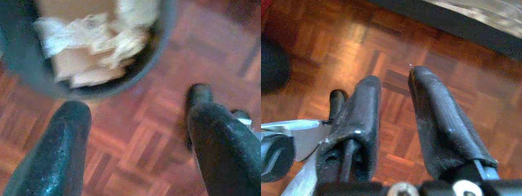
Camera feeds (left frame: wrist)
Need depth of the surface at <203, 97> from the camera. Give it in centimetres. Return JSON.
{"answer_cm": 59.0}

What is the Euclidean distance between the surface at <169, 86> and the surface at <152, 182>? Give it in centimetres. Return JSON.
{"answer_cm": 29.3}

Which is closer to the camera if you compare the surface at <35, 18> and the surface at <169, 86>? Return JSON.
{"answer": "surface at <35, 18>"}

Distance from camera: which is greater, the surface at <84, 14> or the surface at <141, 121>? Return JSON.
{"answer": "surface at <141, 121>"}

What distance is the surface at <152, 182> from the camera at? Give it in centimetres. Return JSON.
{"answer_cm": 66.3}

